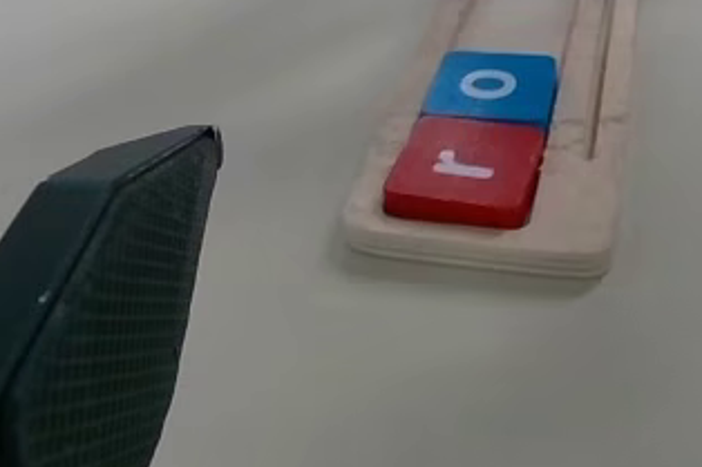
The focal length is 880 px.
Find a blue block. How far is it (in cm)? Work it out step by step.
Location: (510, 88)
Edge pixels: (435, 79), (555, 93)
Apparent span = √((555 - 435)² + (93 - 79)²) = 121 px
True span ≈ 3.2 cm
Depth = focal length · true span / apparent span = 880 · 3.2 / 121 = 23.3 cm
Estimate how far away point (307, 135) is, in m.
0.235
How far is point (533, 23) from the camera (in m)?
0.272
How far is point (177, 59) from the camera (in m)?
0.273
